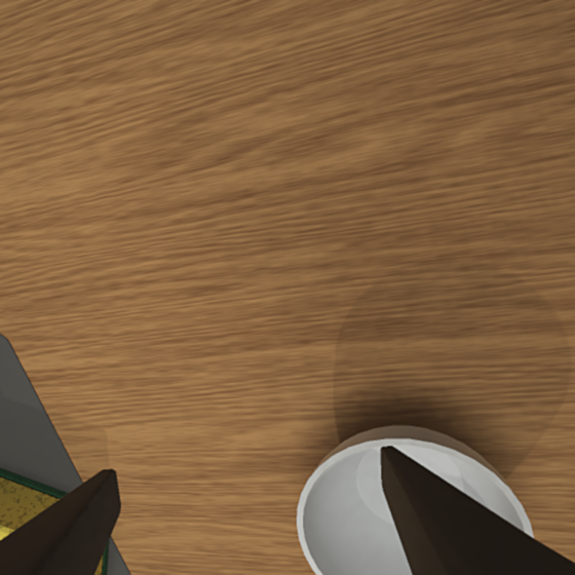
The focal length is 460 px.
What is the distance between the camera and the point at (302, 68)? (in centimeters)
20.7

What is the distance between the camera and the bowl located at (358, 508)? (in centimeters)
25.2

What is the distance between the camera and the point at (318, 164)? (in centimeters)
21.7

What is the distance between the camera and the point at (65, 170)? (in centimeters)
25.1

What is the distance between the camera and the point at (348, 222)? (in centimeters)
22.0

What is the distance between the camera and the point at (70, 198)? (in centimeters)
25.5

